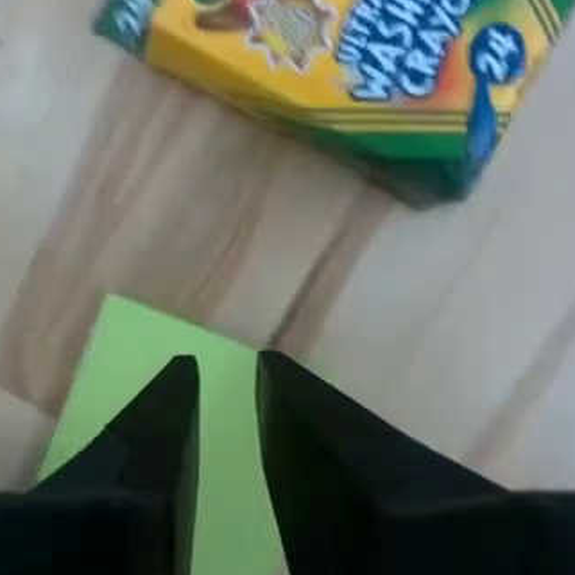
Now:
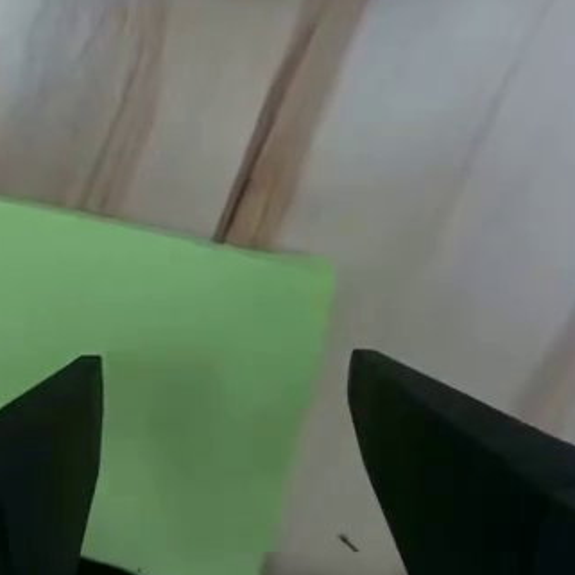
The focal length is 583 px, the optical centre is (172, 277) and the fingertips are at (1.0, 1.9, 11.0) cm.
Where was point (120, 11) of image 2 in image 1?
[232, 202]
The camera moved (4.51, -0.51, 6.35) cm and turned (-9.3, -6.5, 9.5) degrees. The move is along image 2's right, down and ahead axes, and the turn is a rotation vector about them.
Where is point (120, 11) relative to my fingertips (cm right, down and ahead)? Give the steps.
Same point in image 1: (232, 202)
Lens distortion: small
Corrected for the turn = (232, 202) rotated by (9.3, 6.5, -9.5) degrees = (281, 86)
Disparity in x = 281 − 120 = 161 px
Pixels from centre = 281 − 172 = 109 px
Depth = (focal length × move right − pixels from centre × move ahead) / disparity = (583 × 4.51 − 109 × 6.35) / 161 = (2629.33 − 692.15) / 161 = 1937.18 / 161 = 12.0 cm
Right of the camera = (x − centre x) × depth / focal length = (120 − 172) × 12.0 / 583 = -1.1 cm
Down from the camera = (y − centre y) × depth / focal length = (11 − 277) × 12.0 / 583 = -5.5 cm
From the fingertips = (right, down, depth) − fingertips = (-1.1, -5.5, 12.0) − (1.0, 1.9, 11.0) = (-2.1, -7.4, 1.0) cm
If I closed now, would that point be between the fingertips? no
